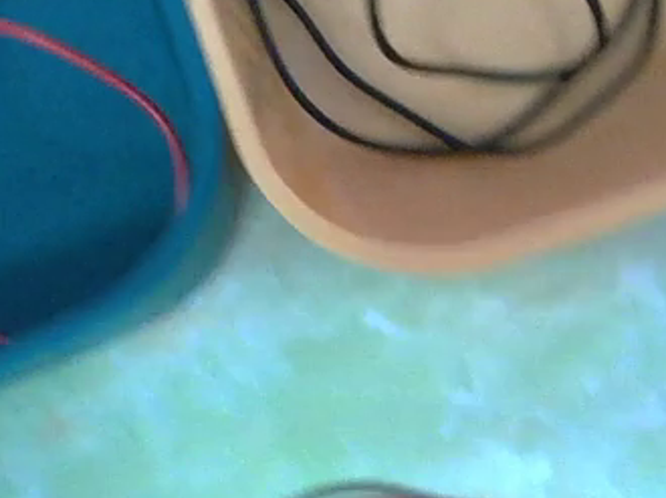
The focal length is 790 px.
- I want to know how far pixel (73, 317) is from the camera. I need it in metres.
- approx. 0.187 m
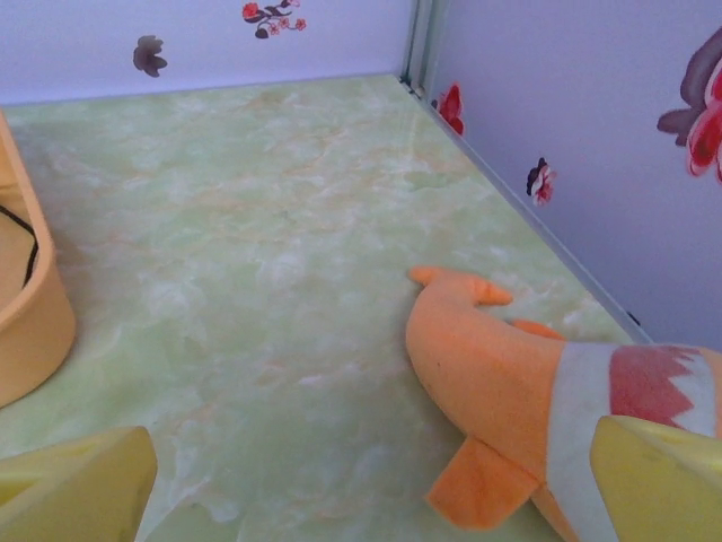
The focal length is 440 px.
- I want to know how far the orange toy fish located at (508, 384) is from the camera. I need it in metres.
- approx. 0.185 m
